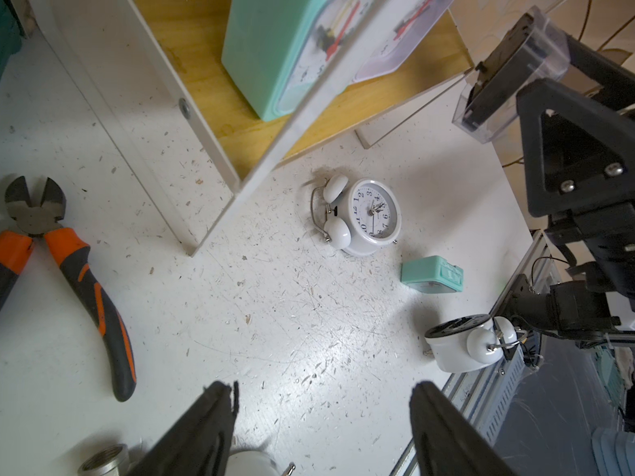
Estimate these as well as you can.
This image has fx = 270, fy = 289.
How far to the left or right of where the gripper is pointing is the pliers near column 5, row 256?
19.5 cm left
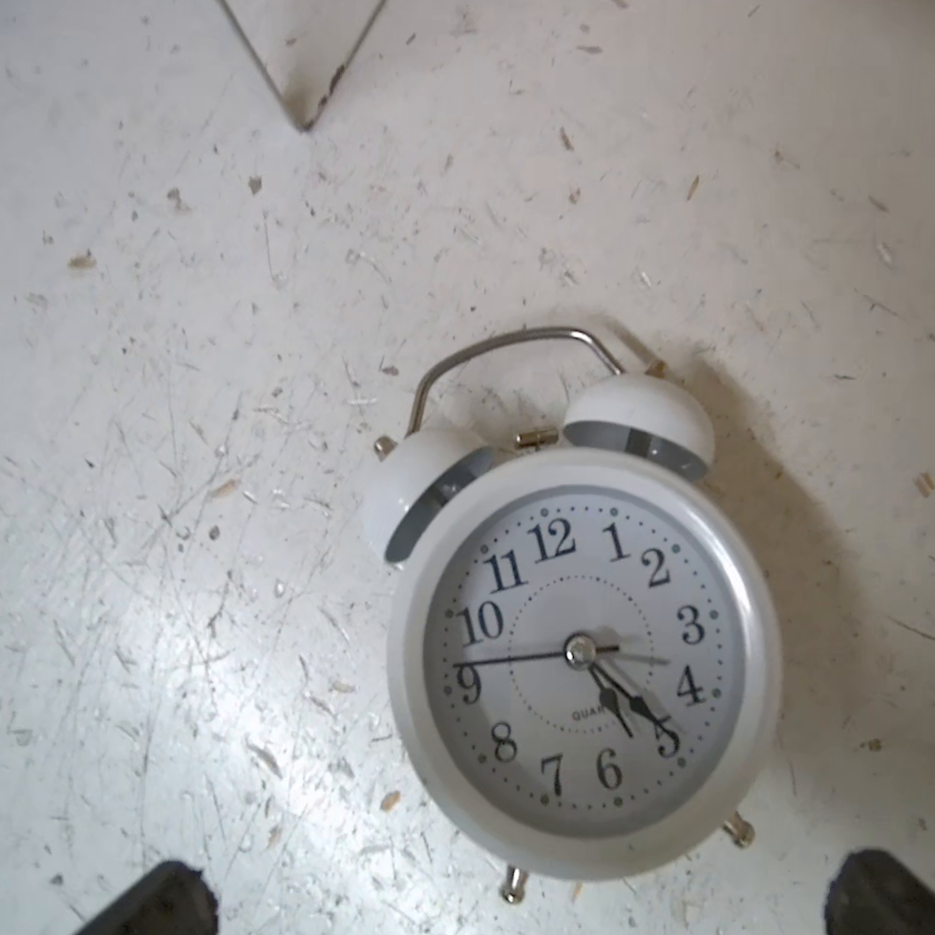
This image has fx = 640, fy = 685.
How far to the left or right of where the gripper is pointing is the round white clock near column 585, row 632?
1.6 cm right
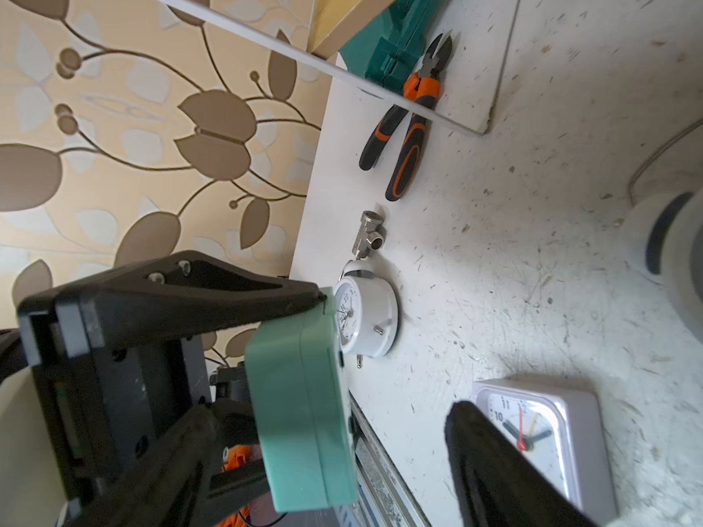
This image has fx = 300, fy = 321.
How far to the left or right of where the gripper is pointing is the pliers near column 423, row 82?
9.2 cm right
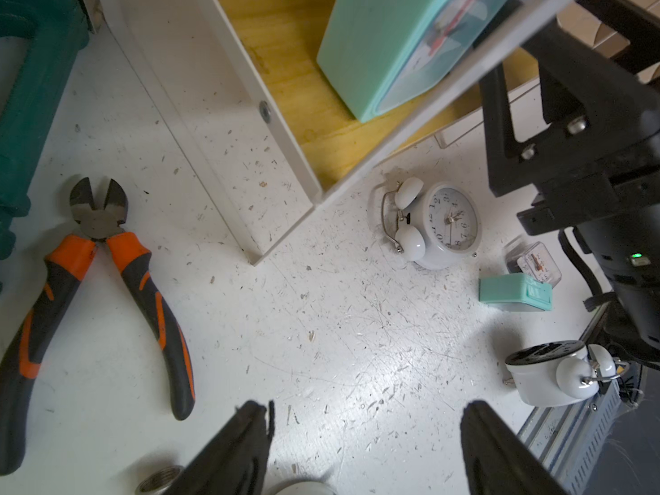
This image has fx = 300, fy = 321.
How far to the left or right of where the gripper is pointing is the pliers near column 67, row 262?
17.5 cm left
